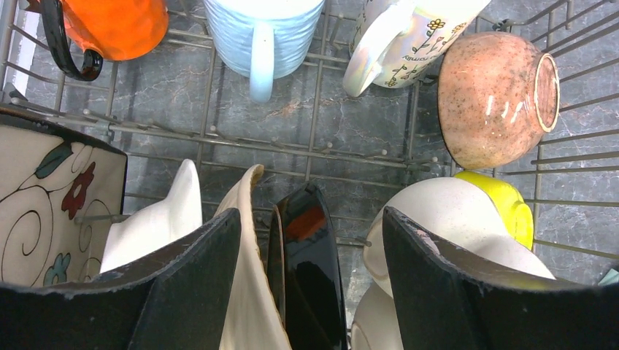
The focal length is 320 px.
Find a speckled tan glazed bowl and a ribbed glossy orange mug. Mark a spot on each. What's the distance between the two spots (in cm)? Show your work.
Speckled tan glazed bowl: at (499, 76), depth ≈ 24.5 cm
Ribbed glossy orange mug: at (117, 28), depth ≈ 24.8 cm
Difference across the image ≈ 30.4 cm
Depth difference = 24.8 − 24.5 = 0.3 cm
Straight-line distance = √(difference across the image² + depth difference²) = √(30.4² + 0.3²) = 30.4 cm
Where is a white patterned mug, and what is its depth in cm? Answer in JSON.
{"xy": [406, 29], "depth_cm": 23.5}
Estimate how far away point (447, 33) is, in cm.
23.8
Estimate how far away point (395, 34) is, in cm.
22.9
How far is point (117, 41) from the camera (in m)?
0.258
